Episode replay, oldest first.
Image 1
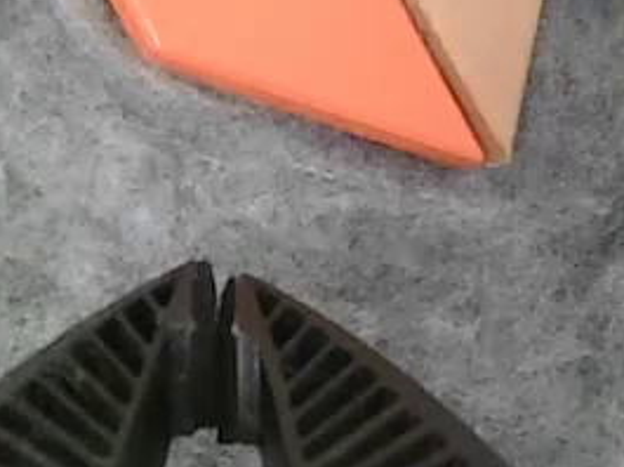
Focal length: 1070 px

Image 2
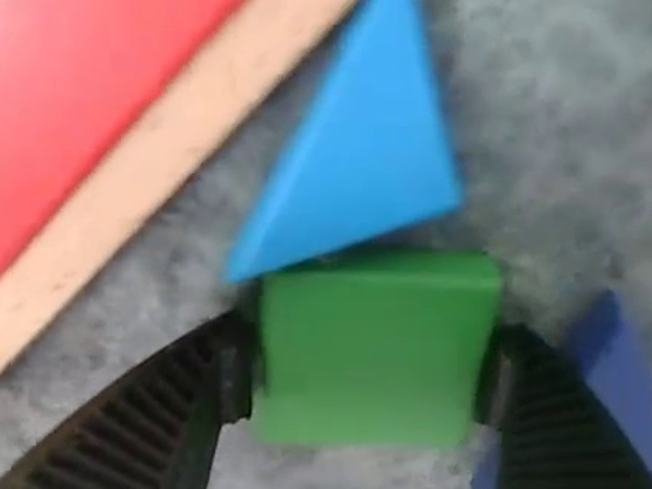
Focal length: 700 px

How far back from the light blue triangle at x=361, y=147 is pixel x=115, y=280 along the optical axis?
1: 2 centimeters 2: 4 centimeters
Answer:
1: 2 centimeters
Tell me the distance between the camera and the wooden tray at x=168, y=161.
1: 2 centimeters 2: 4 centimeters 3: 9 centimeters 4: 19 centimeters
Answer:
3: 9 centimeters
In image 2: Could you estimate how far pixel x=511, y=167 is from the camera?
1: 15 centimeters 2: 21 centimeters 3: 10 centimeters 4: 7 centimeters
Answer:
3: 10 centimeters
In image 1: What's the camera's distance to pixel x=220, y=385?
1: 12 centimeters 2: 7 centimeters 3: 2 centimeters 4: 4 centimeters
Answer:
1: 12 centimeters
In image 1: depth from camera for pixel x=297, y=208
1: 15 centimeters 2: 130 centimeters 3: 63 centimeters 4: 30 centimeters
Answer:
1: 15 centimeters
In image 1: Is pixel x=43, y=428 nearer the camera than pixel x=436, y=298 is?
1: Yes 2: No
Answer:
1: Yes
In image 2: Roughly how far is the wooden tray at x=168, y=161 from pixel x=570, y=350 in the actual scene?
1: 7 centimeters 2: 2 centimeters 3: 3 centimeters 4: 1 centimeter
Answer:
1: 7 centimeters
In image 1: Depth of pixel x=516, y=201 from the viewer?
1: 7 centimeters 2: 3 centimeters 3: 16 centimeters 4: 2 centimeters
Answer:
3: 16 centimeters
